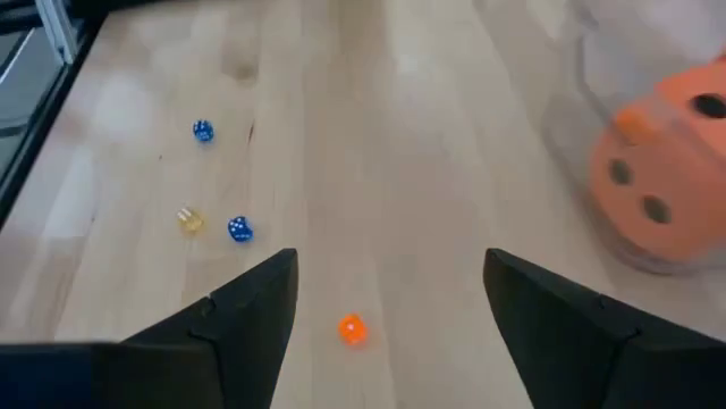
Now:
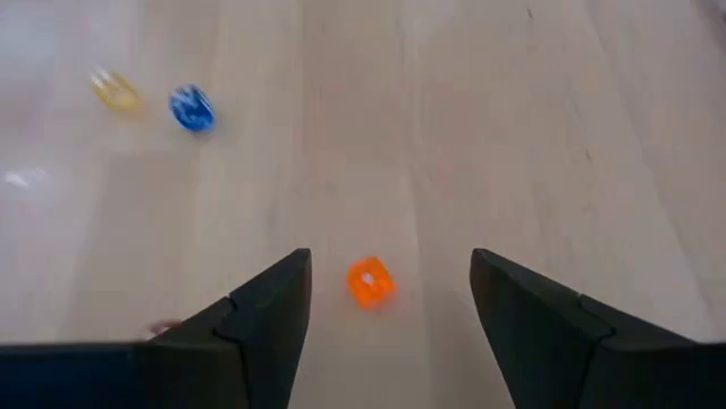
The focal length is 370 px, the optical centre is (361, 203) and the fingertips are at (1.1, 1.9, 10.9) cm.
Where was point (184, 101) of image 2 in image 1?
[237, 227]
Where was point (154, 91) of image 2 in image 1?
[215, 218]
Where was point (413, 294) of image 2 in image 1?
[381, 340]
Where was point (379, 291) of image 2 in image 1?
[357, 336]
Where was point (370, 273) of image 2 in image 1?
[352, 323]
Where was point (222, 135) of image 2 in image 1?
[259, 244]
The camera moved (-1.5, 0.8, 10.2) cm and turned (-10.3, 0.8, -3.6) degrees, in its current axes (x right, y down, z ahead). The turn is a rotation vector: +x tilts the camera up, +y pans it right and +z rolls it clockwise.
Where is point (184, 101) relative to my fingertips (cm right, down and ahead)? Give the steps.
Match in image 1: (237, 227)
Lens distortion: small
Without the rotation = (237, 227) rotated by (10.3, -0.8, 3.6) degrees = (231, 152)
Disparity in y = 152 - 101 = 51 px
Pixels from centre = 152 - 203 = -51 px
Depth = (focal length · move down - pixels from centre · move ahead) / disparity = (370 · 0.8 - (-51) · 10.2) / 51 = (296 - (-520.2)) / 51 = 816.2 / 51 = 16.0 cm
Right of the camera = (x - centre x) · depth / focal length = (184 - 361) · 16.0 / 370 = -7.7 cm
Down from the camera = (y - centre y) · depth / focal length = (101 - 203) · 16.0 / 370 = -4.4 cm
Offset = (right, down, depth) - fingertips = (-7.7, -4.4, 16.0) - (1.1, 1.9, 10.9) = (-8.8, -6.3, 5.1) cm
Between the fingers? no
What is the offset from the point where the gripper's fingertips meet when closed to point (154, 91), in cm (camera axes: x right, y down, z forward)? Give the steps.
Match in image 1: (215, 218)
Lens distortion: small
Without the rotation = (215, 218) rotated by (10.3, -0.8, 3.6) degrees = (209, 141)
Disparity in x = 209 - 154 = 55 px
Pixels from centre = 209 - 361 = -152 px
Depth = (focal length · move right - pixels from centre · move ahead) / disparity = (370 · (-1.5) - (-152) · 10.2) / 55 = (-555 - (-1550.4)) / 55 = 995.4 / 55 = 18.1 cm
Right of the camera = (x - centre x) · depth / focal length = (154 - 361) · 18.1 / 370 = -10.1 cm
Down from the camera = (y - centre y) · depth / focal length = (91 - 203) · 18.1 / 370 = -5.5 cm
Offset = (right, down, depth) - fingertips = (-10.1, -5.5, 18.1) - (1.1, 1.9, 10.9) = (-11.2, -7.4, 7.2) cm
Between the fingers? no
